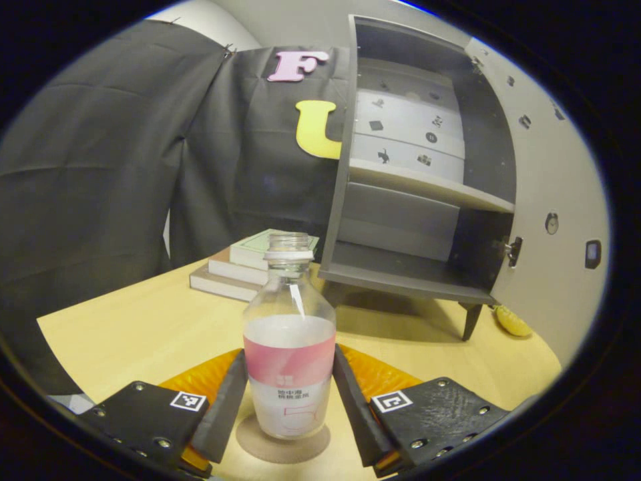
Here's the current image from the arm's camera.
**Find the distance between the grey cabinet near column 412, row 274 and the camera.**
410 millimeters

